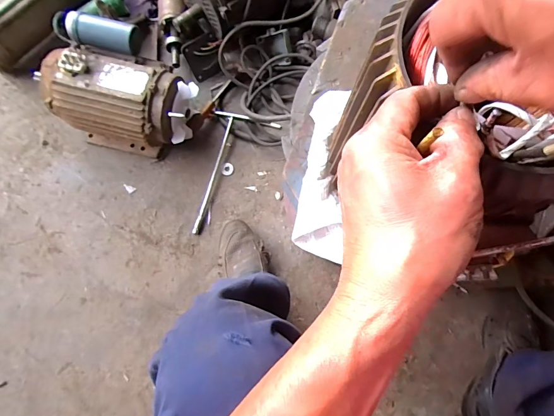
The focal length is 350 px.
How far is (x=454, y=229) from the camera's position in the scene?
15.7 centimetres

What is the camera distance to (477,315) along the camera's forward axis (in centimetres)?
73.1

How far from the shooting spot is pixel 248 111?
78.2 centimetres

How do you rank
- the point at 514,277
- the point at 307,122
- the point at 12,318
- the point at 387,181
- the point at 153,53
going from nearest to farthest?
the point at 387,181, the point at 307,122, the point at 514,277, the point at 12,318, the point at 153,53

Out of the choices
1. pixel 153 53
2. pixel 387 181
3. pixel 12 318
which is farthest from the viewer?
pixel 153 53

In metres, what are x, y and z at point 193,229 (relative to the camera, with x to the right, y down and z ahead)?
(-0.179, 0.045, 0.751)

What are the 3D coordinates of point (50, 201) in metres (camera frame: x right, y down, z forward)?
(-0.472, -0.013, 0.735)

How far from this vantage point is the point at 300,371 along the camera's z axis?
0.172 meters

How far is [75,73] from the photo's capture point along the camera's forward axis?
631 millimetres

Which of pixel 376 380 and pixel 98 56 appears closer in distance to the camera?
pixel 376 380

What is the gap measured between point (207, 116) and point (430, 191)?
0.715 m

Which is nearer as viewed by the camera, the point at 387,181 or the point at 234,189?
the point at 387,181

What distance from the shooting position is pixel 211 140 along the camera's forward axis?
0.802 m

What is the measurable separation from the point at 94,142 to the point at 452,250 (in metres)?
0.799

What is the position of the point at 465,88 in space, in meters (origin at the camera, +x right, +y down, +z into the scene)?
(0.095, -0.060, 0.177)

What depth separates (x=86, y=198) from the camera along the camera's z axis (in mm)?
751

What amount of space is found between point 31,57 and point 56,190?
1.071 feet

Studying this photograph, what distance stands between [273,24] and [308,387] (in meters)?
0.789

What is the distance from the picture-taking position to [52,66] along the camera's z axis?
64.6 centimetres

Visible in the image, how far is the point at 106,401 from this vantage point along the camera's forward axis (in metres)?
0.679

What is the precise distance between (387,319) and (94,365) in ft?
2.343

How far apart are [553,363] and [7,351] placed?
0.937 meters

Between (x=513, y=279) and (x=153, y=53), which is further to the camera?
(x=153, y=53)
